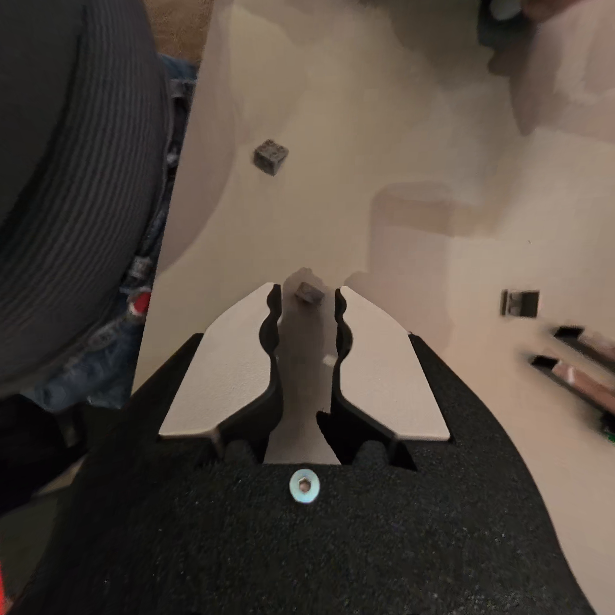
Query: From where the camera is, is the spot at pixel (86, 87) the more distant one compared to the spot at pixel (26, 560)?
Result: No.
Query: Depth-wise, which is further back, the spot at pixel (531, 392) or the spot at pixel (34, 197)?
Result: The spot at pixel (531, 392).
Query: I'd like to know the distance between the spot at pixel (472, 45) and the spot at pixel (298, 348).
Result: Around 21.5 centimeters.
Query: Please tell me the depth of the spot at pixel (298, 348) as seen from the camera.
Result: Around 17.0 centimeters.
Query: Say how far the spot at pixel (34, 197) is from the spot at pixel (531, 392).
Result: Around 28.3 centimeters.
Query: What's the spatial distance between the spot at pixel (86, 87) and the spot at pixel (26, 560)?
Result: Around 40.6 centimeters.
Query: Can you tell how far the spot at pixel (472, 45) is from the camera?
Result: Around 15.7 centimeters.
